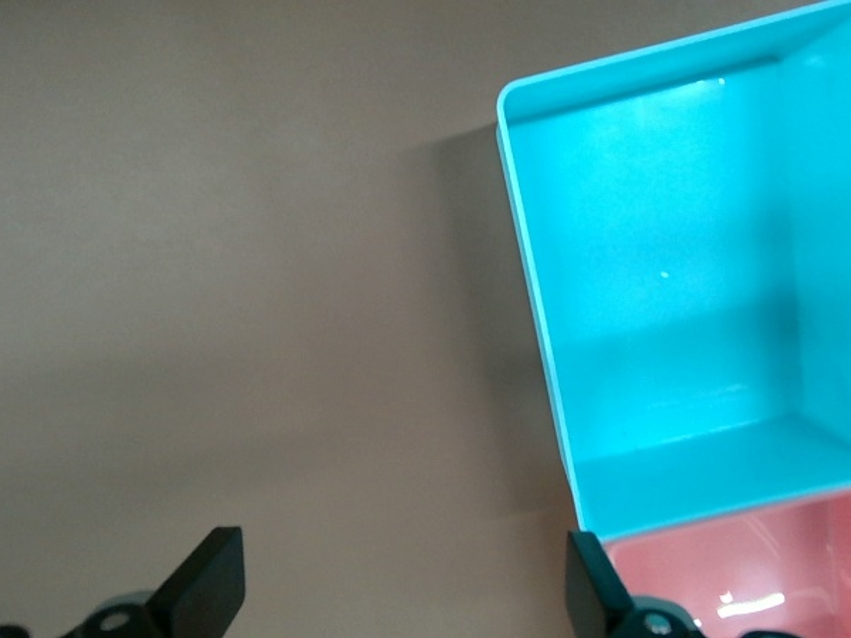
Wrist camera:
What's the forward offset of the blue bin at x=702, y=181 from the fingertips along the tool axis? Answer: 28.9 centimeters in the pointing direction.
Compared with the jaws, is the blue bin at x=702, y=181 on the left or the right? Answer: Right, I think.
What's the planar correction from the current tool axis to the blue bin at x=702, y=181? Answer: You'd move 21.8 centimeters to the right and 15.6 centimeters up.
